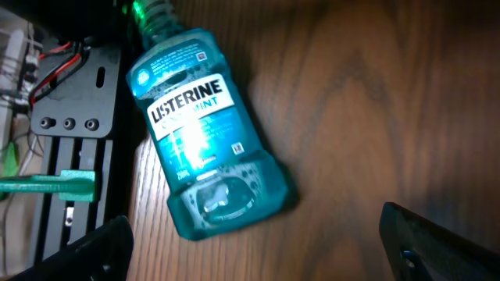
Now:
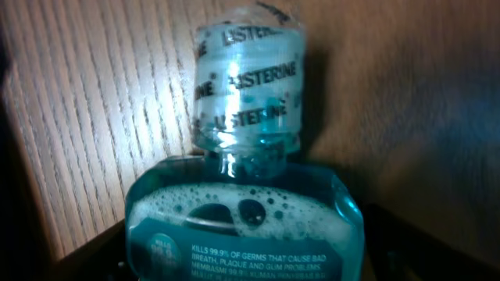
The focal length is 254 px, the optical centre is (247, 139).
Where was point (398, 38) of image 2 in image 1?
[346, 182]
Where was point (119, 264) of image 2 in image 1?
on the gripper
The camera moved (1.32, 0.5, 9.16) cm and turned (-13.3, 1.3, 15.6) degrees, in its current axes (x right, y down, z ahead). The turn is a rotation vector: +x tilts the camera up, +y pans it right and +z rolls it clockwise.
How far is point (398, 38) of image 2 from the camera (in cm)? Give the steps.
Match in image 1: (346, 182)
Lens distortion: small
With the camera's turn undone = (346, 182) rotated by (13.3, -1.3, -15.6) degrees = (339, 96)
Shift in x = 339 - 398 = -59 px
Pixels from centre = 339 - 247 = 92 px
Depth = (focal length * move right - pixels from centre * move ahead) / shift = (254 * 1.32 - 92 * 9.16) / (-59) = (335.28 - 842.72) / (-59) = -507.44 / (-59) = 8.6 cm
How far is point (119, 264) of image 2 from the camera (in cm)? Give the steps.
Match in image 1: it moves with the camera, so can't triangulate
Depth by eye: about 7.9 cm
